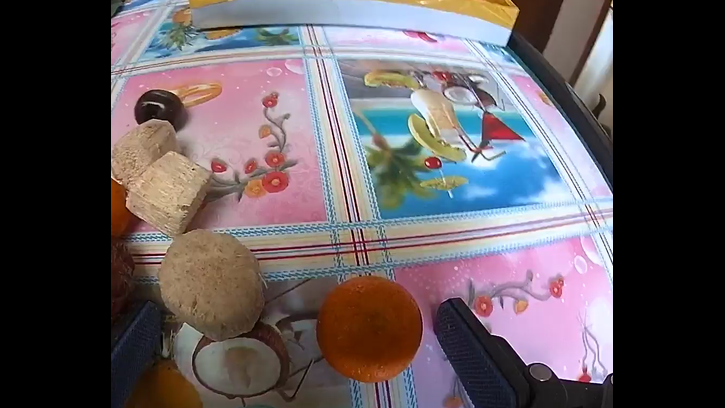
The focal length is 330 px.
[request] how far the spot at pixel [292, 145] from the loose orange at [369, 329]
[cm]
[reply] 10.1
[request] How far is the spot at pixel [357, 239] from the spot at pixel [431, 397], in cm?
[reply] 6.8
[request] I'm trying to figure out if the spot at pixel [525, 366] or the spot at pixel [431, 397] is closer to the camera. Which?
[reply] spot at pixel [525, 366]
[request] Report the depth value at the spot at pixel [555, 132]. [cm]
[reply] 20.7
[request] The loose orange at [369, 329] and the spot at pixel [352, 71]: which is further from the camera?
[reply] spot at pixel [352, 71]
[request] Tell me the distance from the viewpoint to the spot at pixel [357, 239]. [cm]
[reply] 13.3
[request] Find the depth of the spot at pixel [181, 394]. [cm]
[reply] 8.5
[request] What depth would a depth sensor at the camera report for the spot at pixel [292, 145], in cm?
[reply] 15.7
